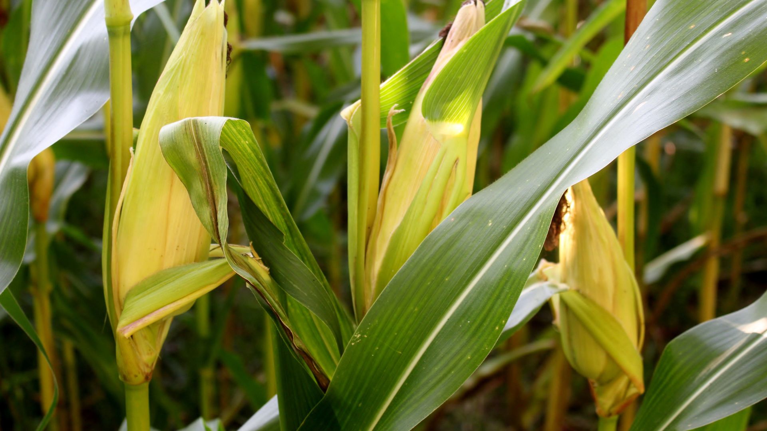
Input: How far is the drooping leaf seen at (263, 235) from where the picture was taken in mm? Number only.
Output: 566
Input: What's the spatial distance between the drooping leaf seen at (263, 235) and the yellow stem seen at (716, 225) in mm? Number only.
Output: 918
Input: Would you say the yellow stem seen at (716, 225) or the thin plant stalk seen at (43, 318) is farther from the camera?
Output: yellow stem
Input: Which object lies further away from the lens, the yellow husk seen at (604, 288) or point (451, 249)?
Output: yellow husk seen at (604, 288)
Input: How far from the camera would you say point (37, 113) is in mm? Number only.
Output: 652
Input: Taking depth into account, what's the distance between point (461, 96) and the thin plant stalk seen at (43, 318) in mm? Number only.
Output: 618
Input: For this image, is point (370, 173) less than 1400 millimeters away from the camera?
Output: Yes
